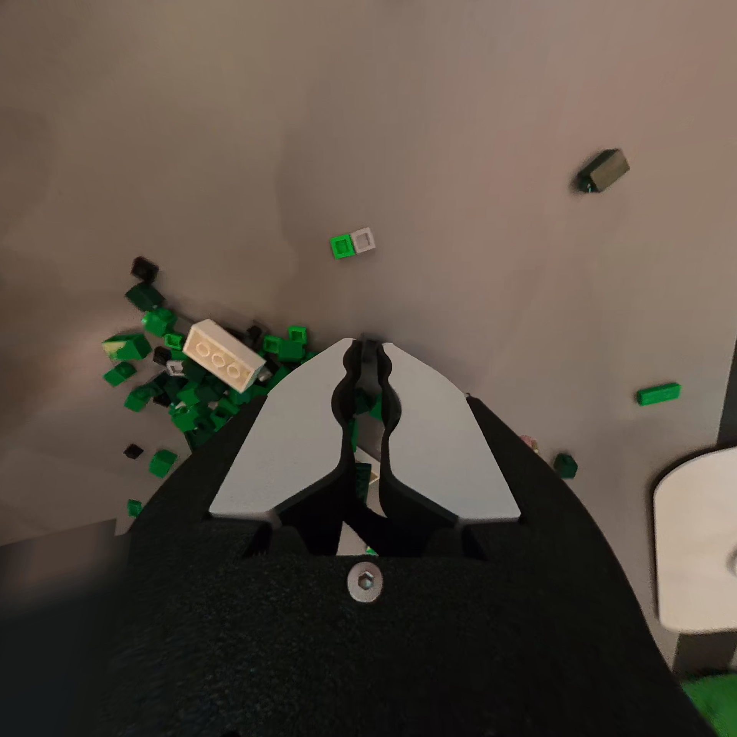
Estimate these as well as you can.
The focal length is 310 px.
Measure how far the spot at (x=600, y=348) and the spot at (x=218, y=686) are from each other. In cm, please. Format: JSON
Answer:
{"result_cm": 16.9}
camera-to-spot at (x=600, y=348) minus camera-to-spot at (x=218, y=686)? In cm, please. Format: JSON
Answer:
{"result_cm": 10.2}
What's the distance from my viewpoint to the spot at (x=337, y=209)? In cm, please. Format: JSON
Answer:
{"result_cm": 11.8}
